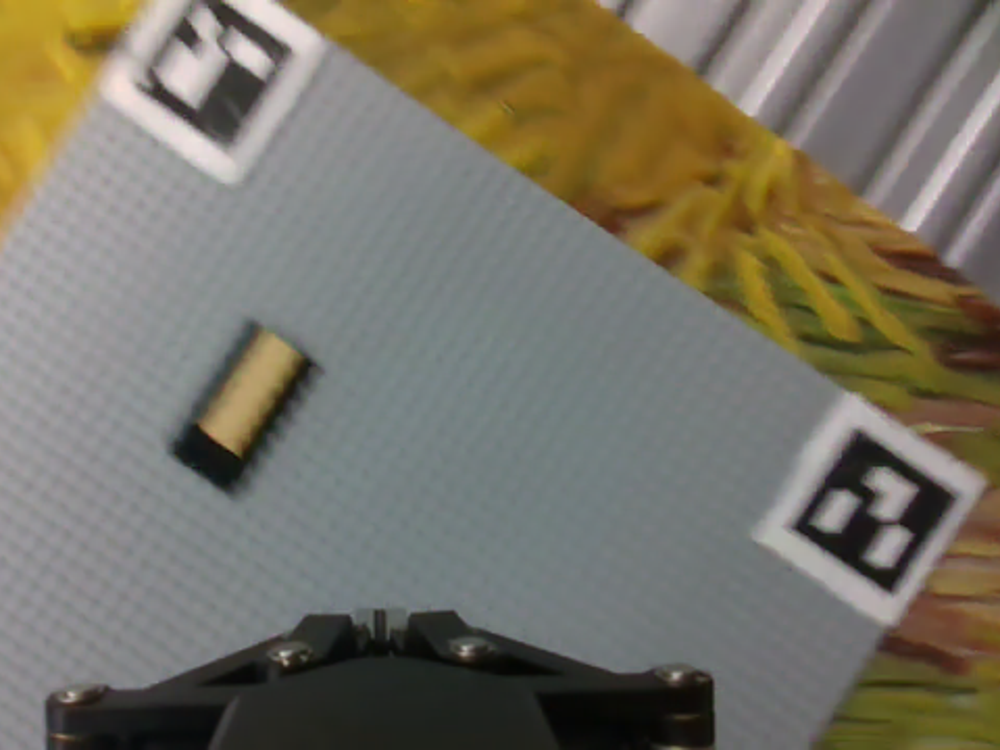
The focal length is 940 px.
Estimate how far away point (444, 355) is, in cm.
38.0
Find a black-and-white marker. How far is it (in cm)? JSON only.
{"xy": [880, 496], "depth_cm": 38.6}
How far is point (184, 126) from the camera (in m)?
0.375
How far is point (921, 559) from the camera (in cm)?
38.7
